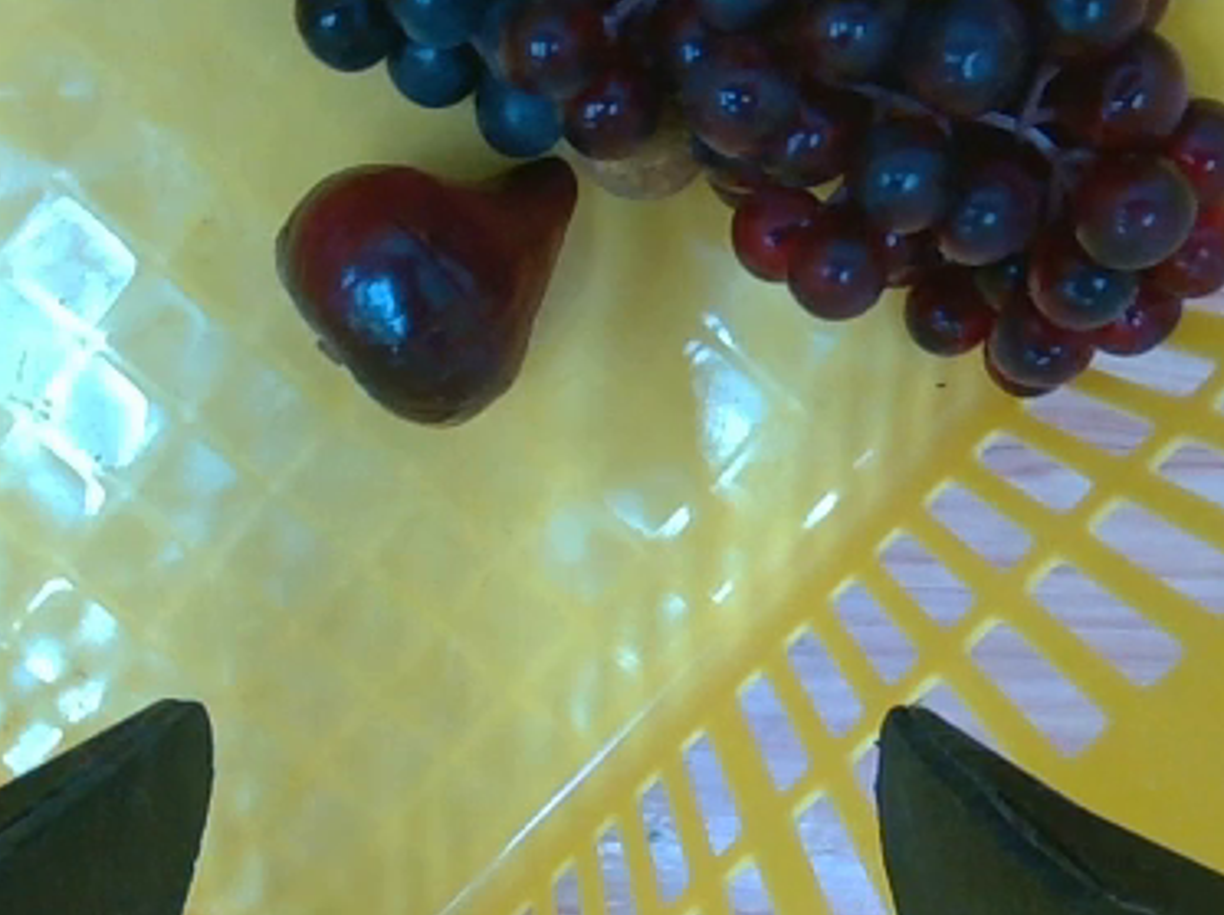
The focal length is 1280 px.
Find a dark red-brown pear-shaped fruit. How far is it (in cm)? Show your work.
Pixel: (418, 270)
Endpoints: (424, 171), (437, 420)
Span in the image = √((437 − 424)² + (420 − 171)²) = 249 px
True span ≈ 4.4 cm
Depth = focal length × true span ÷ span in the image = 1280 × 4.4 ÷ 249 = 22.6 cm
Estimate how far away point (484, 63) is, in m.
0.227
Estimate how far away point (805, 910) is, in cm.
21.5
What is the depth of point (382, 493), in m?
0.278
